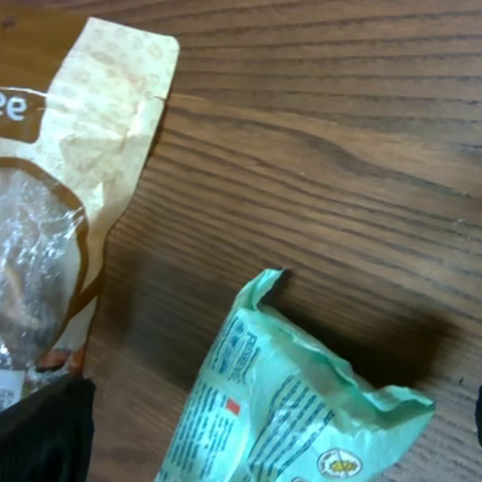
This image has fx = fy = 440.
If the end effector should aim straight at the mint-green packet at pixel column 285, row 421, what in-plane move is needed, in cm? No need to be exact. Number only. Count right and down as positive. (0, 3)
If the end effector should aim straight at the small packet at pixel column 20, row 87, what in-plane move is needed, in cm? No need to be exact. Number only. Count right and down as positive. (-11, -5)
How far away does the small packet at pixel column 20, row 87 sit from the point where this was shot, in cm? No need to be exact. Number only. 18
